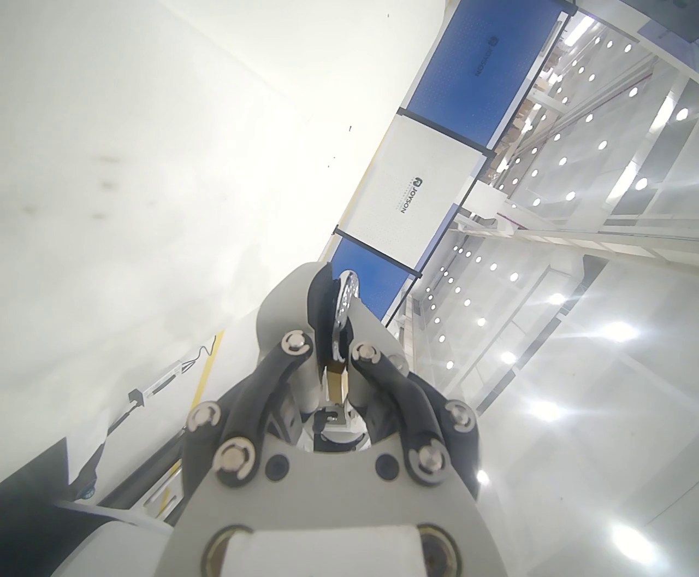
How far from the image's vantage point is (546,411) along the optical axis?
420.5 cm

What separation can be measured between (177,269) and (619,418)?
17.066 ft

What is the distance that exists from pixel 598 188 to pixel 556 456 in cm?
478.6

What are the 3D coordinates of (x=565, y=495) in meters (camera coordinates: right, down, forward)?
(3.206, 2.944, 3.369)

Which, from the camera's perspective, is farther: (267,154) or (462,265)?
(462,265)

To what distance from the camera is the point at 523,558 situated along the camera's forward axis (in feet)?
11.212

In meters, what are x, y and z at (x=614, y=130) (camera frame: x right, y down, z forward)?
(5.299, -3.041, 4.503)

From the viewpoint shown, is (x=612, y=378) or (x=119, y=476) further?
(x=612, y=378)

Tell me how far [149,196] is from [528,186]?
8530 millimetres

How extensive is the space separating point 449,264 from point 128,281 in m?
8.421

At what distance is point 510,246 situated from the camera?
655.8cm

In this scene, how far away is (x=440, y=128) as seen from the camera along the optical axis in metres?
2.577

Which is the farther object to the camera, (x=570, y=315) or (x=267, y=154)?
(x=570, y=315)

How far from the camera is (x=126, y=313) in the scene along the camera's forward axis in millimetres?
189

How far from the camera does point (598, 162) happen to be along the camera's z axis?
471.5 centimetres

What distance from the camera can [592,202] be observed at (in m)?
4.624

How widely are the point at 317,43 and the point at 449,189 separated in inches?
112.75

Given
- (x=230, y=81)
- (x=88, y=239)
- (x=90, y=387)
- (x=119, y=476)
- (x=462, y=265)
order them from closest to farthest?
(x=88, y=239) → (x=230, y=81) → (x=90, y=387) → (x=119, y=476) → (x=462, y=265)

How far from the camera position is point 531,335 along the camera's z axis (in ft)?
16.851

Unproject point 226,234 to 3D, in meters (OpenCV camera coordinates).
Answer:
(-0.109, -0.052, 0.250)

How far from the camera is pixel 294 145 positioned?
0.879 feet

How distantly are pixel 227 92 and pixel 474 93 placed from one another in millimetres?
3147

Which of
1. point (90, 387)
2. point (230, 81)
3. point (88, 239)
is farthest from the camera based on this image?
point (90, 387)
